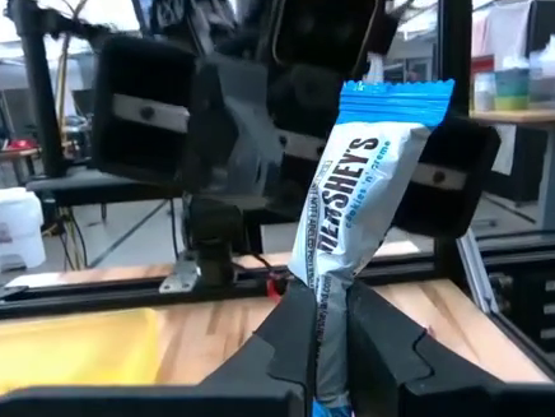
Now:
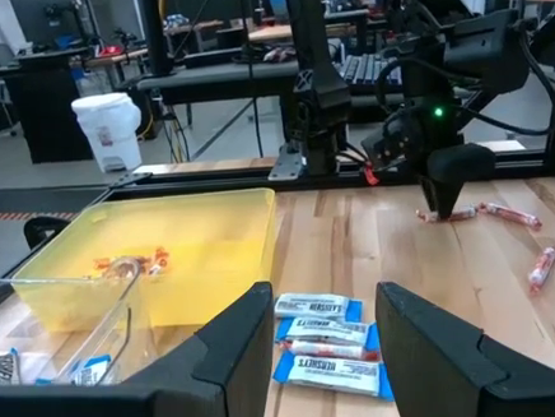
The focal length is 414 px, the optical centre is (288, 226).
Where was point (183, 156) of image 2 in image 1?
[81, 260]
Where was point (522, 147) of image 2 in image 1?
[416, 249]
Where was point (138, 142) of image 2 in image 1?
[42, 238]
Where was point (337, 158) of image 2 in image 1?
[238, 265]
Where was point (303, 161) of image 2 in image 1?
[198, 271]
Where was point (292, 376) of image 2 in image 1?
out of view
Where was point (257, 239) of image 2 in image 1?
[136, 366]
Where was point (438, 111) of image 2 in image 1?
hidden
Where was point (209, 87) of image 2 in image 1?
[107, 189]
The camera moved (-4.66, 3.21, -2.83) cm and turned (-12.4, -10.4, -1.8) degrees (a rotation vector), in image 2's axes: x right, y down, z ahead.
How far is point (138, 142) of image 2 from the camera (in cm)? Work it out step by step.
In image 1: (42, 238)
Lens distortion: small
Without the rotation = (42, 238) rotated by (12.4, 10.4, 1.8) degrees = (133, 144)
Disparity in x = 133 - 138 = -5 px, too small to triangulate
Estimated depth ~ 377.8 cm
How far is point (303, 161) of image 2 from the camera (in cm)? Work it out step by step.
In image 1: (198, 271)
Lens distortion: small
Without the rotation = (198, 271) rotated by (12.4, 10.4, 1.8) degrees = (275, 179)
Disparity in x = 275 - 303 = -28 px
Pixels from centre = 275 - 288 = -13 px
Depth = (focal length * move right - pixels from centre * move ahead) / disparity = (414 * (-4.66) - (-13) * (-2.83)) / (-28) = (-1929.24 - 36.79) / (-28) = -1966.03 / (-28) = 70.2 cm
